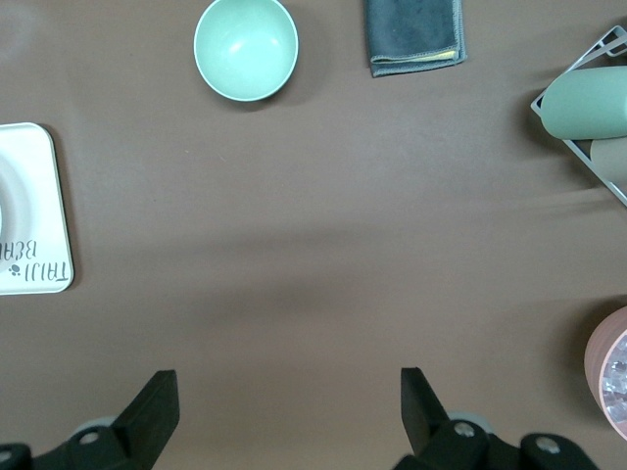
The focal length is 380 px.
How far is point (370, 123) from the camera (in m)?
0.523
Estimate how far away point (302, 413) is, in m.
0.593
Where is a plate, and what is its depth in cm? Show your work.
Pixel: (35, 257)
Opposite edges: (36, 124), (36, 293)
Size in the image = 293 - 124 = 169 px
Real size: about 26.7 cm
Depth = focal length * real size / size in the image = 380 * 26.7 / 169 = 60.0 cm
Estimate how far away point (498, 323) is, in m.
0.541
